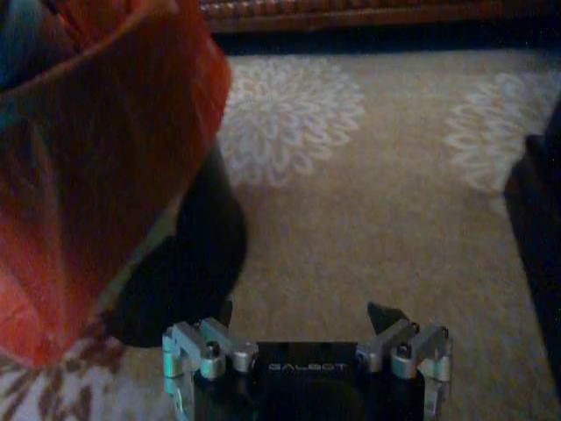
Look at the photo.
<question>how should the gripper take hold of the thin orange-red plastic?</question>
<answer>Pinch a gathered fold gently, lift slowly.</answer>
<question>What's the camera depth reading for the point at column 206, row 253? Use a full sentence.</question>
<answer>The camera sees the point at column 206, row 253 at a depth of 0.357 m.</answer>
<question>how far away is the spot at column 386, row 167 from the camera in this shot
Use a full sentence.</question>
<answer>The distance between the lens and the spot at column 386, row 167 is 0.498 m.</answer>
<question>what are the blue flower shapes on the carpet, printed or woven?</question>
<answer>They're whitish, not blue; can't tell how they're made.</answer>
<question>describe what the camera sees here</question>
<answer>A dim, slightly blurry view down at a beige carpet with pale flower patterns, with a two-fingered gripper at the bottom edge. On the left, orange-red plastic hangs over something dark and rounded. There's another dark object on the right edge and a reddish-brown strip along the top.</answer>
